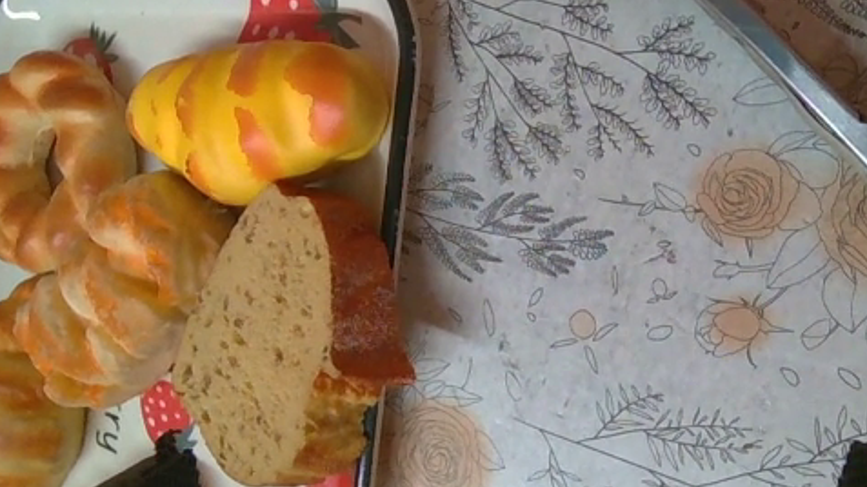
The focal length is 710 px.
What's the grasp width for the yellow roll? Approximately 52 mm
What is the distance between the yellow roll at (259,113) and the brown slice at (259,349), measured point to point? Approximately 83 mm
